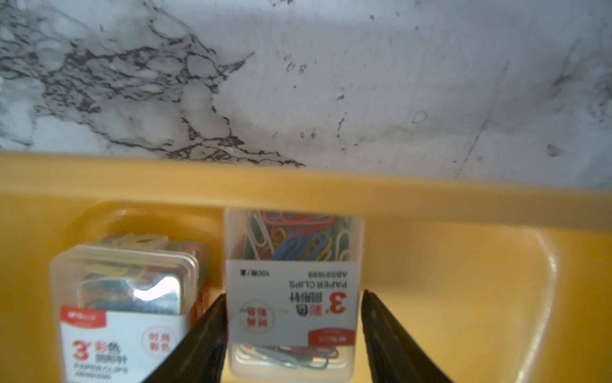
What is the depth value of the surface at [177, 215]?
10 centimetres
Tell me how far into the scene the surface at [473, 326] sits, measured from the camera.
11 centimetres
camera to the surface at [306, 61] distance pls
9 centimetres
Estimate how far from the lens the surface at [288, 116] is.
10 centimetres
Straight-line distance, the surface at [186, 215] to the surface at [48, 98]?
8 centimetres
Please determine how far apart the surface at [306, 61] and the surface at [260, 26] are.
2 centimetres
